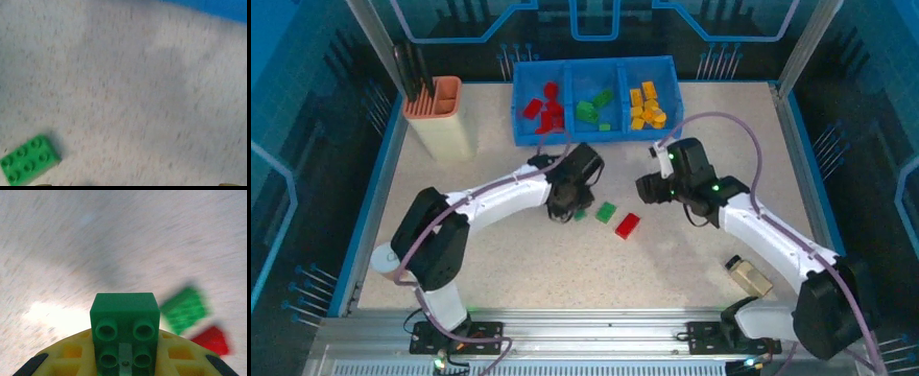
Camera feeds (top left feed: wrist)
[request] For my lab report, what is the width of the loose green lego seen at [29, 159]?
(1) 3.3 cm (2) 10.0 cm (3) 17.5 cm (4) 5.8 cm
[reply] (1)
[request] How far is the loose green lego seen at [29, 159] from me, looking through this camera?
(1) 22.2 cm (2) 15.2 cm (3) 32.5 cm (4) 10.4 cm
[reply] (1)
